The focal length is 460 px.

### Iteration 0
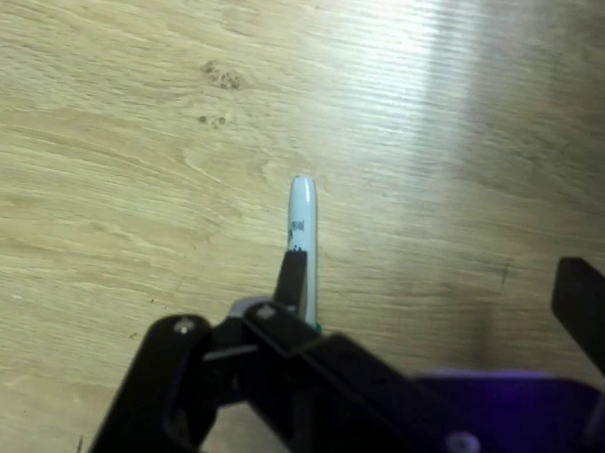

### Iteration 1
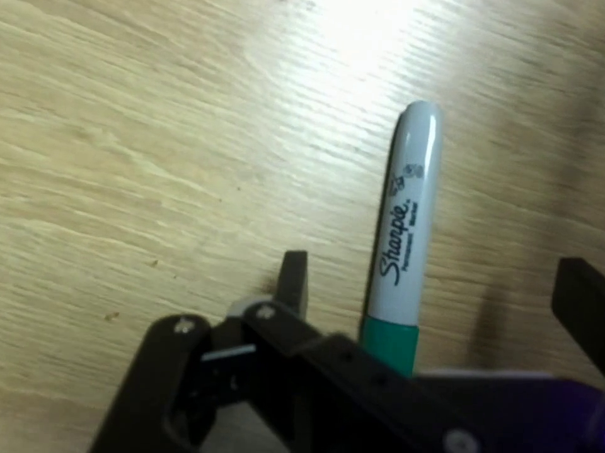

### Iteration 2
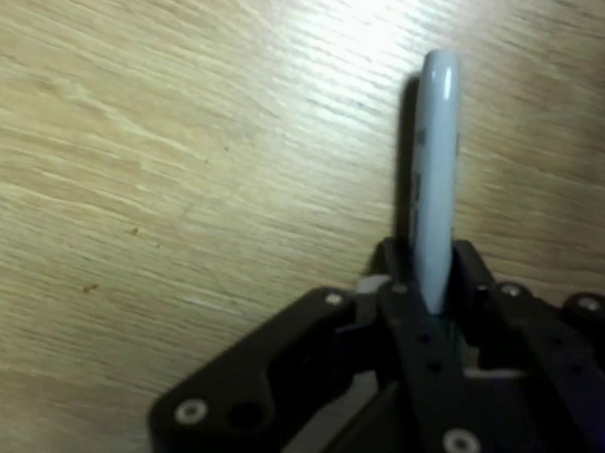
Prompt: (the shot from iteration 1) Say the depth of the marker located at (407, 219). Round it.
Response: ~18 cm

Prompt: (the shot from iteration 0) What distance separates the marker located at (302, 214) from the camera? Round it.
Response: ~26 cm

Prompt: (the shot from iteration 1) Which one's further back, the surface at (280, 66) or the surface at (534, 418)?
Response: the surface at (280, 66)

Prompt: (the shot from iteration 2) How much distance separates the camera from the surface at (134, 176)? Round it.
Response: ~17 cm

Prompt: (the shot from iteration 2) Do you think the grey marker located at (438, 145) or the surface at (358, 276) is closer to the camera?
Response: the grey marker located at (438, 145)

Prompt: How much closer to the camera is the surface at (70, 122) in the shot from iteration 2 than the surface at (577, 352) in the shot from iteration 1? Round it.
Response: 3 cm

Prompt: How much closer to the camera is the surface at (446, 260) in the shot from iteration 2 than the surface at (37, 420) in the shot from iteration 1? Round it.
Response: 4 cm

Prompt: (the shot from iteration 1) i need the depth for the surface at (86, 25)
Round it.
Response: ~19 cm

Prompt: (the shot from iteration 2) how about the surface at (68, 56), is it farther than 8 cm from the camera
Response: yes

